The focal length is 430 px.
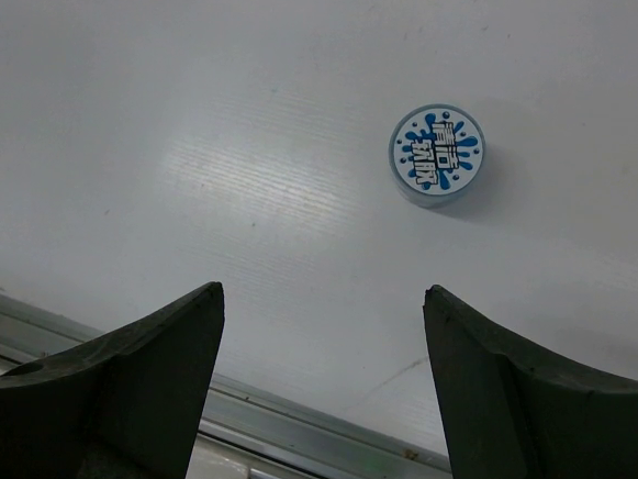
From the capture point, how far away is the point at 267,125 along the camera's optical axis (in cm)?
38.0

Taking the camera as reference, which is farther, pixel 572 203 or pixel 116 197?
pixel 116 197

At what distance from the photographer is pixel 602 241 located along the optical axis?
0.320 metres

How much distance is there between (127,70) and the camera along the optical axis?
41.0cm

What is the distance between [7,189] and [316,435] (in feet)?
1.255

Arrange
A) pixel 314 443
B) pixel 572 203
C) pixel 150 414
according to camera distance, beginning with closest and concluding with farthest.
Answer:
pixel 150 414 < pixel 572 203 < pixel 314 443

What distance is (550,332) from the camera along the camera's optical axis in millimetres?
328

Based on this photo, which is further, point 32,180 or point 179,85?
point 32,180

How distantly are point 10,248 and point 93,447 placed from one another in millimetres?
449

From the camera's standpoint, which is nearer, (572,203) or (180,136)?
(572,203)

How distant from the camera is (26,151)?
433 mm

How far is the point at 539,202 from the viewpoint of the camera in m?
0.331

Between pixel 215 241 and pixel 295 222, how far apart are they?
0.075m

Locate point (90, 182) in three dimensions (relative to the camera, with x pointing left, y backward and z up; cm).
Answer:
(21.7, -41.7, 5.4)

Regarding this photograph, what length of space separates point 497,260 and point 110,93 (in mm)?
382

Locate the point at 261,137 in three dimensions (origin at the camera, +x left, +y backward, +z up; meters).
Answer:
(0.050, -0.381, 0.089)

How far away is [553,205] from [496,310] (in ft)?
0.307

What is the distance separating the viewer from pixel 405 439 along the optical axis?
0.351m

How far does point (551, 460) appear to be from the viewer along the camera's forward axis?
59 mm

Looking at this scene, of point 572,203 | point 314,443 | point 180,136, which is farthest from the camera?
point 180,136

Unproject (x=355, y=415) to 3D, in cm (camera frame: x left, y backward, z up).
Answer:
(-3.1, -36.0, -14.8)

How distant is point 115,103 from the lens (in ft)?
1.352

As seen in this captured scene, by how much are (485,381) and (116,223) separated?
39.6 centimetres
